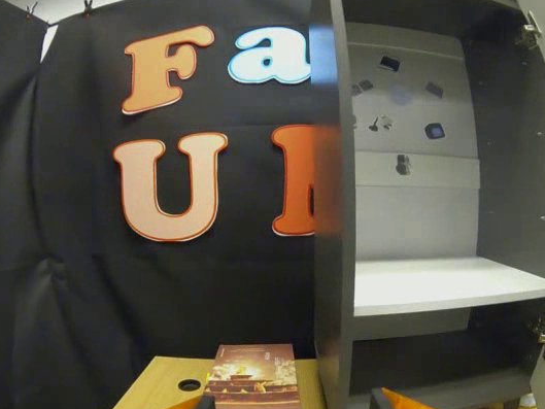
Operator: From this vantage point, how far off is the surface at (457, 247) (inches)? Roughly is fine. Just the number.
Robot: 26
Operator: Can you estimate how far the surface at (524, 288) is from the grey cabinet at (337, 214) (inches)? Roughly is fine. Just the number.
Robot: 12
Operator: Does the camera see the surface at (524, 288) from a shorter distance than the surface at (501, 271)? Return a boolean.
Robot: true
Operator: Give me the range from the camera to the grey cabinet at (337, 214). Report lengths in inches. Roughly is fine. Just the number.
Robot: 16
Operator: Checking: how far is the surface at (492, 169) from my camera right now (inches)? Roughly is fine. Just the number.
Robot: 23
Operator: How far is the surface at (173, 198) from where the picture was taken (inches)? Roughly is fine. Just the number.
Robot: 34
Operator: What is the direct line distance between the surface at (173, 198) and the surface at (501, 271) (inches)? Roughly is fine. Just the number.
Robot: 31
